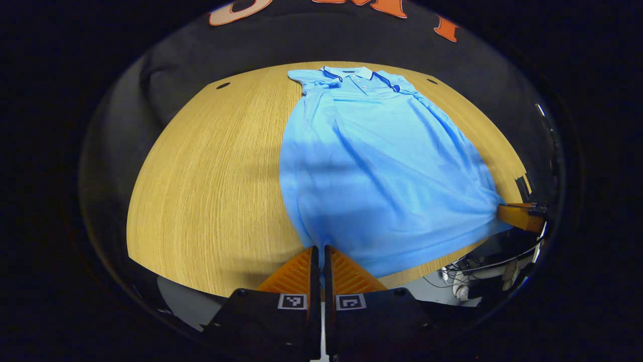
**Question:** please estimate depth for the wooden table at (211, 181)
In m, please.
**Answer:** 0.189m

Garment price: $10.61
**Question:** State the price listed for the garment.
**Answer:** The garment's listed price is $10.61.

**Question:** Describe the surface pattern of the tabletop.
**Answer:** Light wood grain

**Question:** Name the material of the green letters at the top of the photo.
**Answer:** The letters are orange-red, not green; their material is unclear.

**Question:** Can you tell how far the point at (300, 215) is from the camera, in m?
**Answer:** 0.162m

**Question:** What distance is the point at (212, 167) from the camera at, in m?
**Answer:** 0.202m

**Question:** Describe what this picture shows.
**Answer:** A wide-angle view shows a light blue collared garment spread on a wooden table, with gripper jaws at the bottom edge and another gripper at the right.

